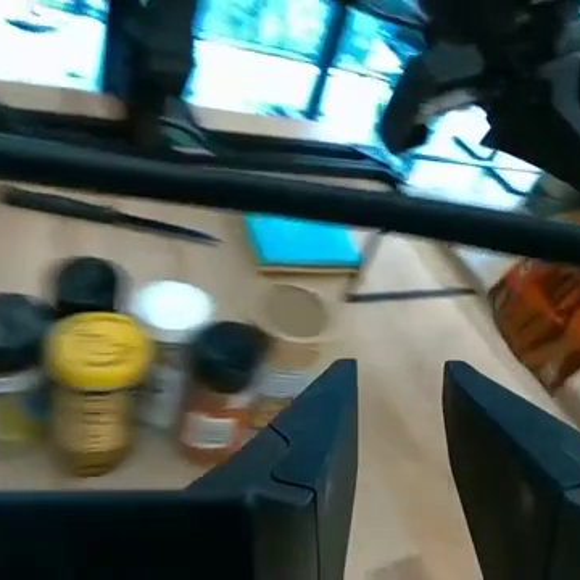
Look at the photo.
In the left-right direction, the orange jar at (227, 347) is displaced from the claw by 8.9 centimetres left.
The yellow-lidded jar at (99, 345) lies roughly 23.3 centimetres from the fingertips.
Along where the gripper points, the separation between its tips and the orange jar at (227, 347) is 19.3 centimetres.
